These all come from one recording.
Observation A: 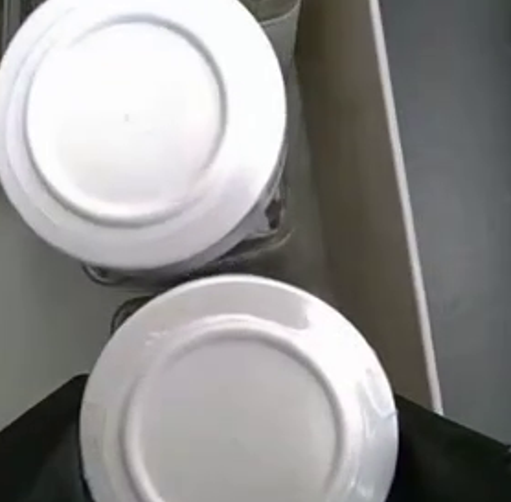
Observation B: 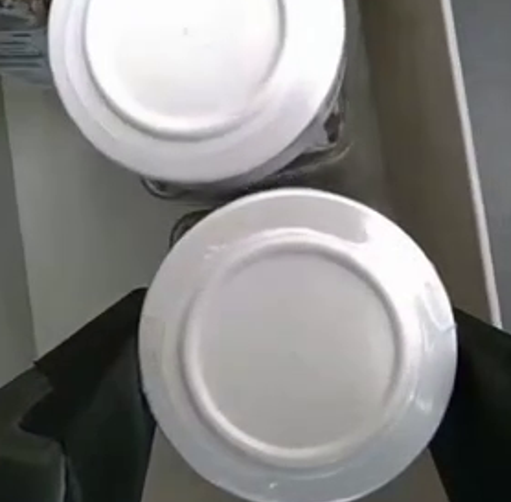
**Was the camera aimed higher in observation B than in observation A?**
No.

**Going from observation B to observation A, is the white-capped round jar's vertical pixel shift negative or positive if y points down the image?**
Positive.

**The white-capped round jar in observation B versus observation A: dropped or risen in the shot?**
Risen.

